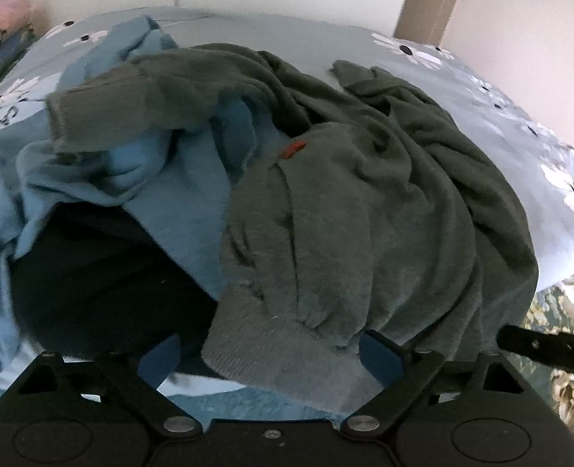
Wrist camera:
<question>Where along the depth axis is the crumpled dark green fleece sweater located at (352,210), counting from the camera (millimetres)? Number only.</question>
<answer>185</answer>
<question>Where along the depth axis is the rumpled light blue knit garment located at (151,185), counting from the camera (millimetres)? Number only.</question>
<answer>187</answer>
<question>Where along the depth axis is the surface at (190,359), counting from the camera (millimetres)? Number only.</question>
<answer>152</answer>
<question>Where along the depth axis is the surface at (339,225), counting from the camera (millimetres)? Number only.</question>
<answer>177</answer>
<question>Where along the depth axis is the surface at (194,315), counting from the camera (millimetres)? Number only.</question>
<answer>157</answer>
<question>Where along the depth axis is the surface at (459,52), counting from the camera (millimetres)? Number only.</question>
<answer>1987</answer>
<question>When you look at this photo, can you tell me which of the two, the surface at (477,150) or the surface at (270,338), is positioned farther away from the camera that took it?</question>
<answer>surface at (477,150)</answer>
